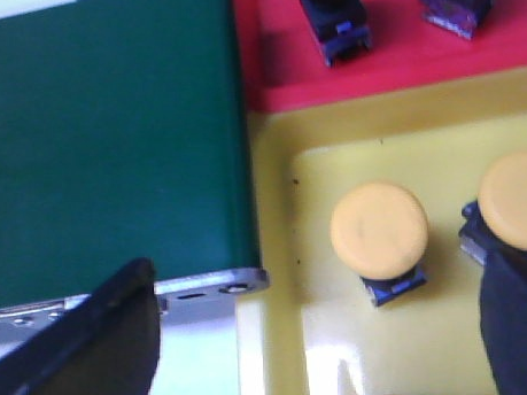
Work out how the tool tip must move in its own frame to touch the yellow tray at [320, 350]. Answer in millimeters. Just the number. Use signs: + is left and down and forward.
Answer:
(1, 117, 121)
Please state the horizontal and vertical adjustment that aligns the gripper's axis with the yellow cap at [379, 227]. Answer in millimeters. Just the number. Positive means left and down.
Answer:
(-21, 35)
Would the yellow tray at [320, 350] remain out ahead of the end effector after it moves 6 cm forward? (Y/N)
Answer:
Y.
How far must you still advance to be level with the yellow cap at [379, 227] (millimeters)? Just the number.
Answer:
92
